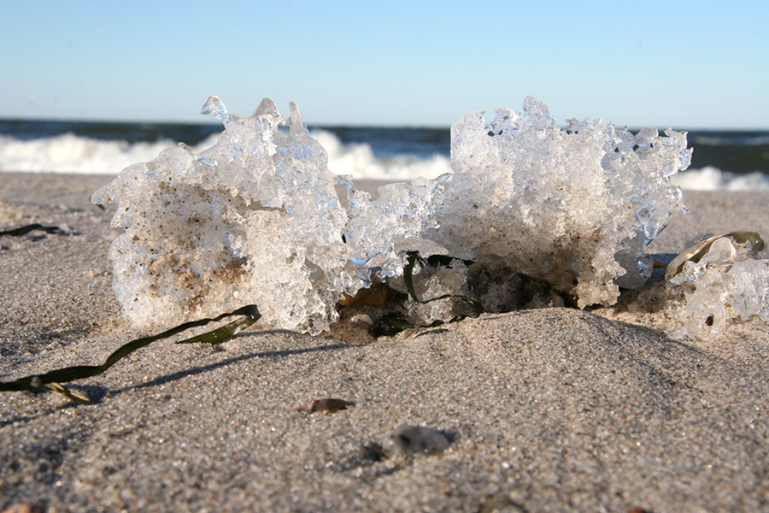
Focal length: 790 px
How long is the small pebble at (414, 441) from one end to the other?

0.7 inches

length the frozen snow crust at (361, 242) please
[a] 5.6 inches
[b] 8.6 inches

[b] 8.6 inches

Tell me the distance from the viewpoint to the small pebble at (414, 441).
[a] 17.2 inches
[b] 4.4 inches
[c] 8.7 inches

[c] 8.7 inches

